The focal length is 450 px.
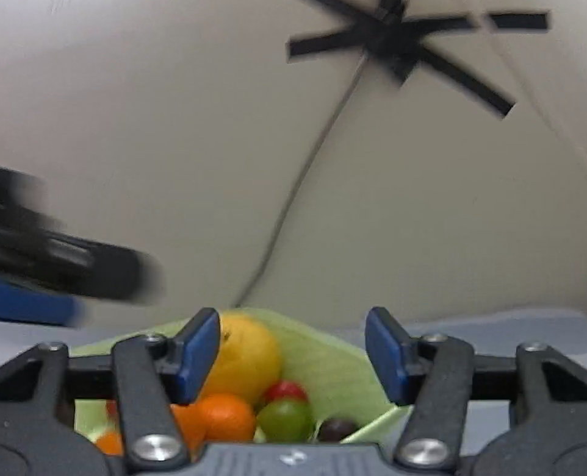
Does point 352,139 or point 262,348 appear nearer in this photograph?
point 262,348

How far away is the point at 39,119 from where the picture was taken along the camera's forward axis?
40.1cm

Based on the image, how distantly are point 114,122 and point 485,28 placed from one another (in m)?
0.345

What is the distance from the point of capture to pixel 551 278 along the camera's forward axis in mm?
380

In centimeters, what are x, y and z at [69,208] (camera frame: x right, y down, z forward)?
(-22.6, -2.7, 41.9)

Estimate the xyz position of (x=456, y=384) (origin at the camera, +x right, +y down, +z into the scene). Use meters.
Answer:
(0.030, 0.027, 0.076)

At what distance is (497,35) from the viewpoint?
33.5cm

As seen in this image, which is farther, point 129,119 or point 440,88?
point 129,119

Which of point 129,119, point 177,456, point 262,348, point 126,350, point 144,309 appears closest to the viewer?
point 177,456

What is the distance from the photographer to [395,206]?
1.254 feet

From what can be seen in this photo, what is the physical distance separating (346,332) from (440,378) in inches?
13.34

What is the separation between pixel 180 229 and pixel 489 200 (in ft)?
0.914

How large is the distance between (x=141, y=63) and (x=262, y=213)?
6.99 inches

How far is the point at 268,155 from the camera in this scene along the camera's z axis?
0.384 m

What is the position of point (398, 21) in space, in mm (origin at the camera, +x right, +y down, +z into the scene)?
(87, -177, 338)

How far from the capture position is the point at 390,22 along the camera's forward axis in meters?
0.337

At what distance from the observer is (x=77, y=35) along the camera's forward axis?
37.6 cm

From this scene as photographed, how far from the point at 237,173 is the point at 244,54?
104 millimetres

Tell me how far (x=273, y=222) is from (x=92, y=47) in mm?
243

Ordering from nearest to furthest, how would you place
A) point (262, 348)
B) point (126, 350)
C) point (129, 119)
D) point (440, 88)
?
point (126, 350) < point (262, 348) < point (440, 88) < point (129, 119)

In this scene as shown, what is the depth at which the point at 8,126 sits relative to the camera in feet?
1.335

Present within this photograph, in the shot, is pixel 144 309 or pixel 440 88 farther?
pixel 144 309

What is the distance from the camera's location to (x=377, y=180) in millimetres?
379
